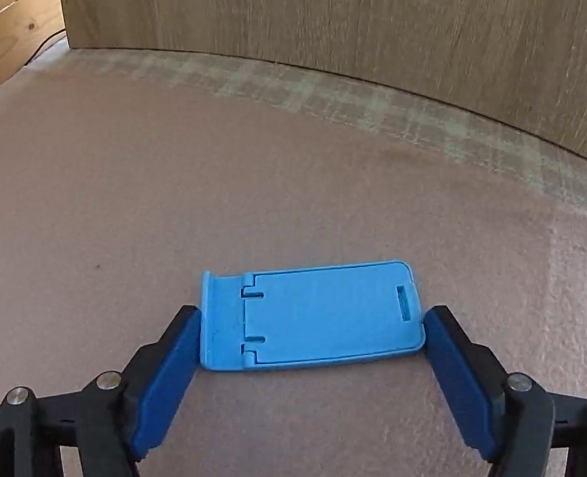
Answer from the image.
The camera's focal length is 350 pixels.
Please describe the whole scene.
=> Two dark gripper fingers reach in from the bottom corners, with a flat blue plastic piece between their tips. Below it is a plain brown surface, with a strip of faded plaid pattern along its far edge. A wood-grain panel runs across the top of the view.
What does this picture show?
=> A flat blue plastic piece with slots and hinge-like cutouts sits between two gripper fingers over a brown surface.
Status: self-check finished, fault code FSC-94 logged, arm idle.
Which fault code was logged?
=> FSC-94
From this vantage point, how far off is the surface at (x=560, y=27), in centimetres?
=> 11.9 cm
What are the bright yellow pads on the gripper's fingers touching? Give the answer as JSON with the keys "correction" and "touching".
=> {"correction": "The pads are blue, not bright yellow.", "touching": "the two ends of a flat plastic piece"}
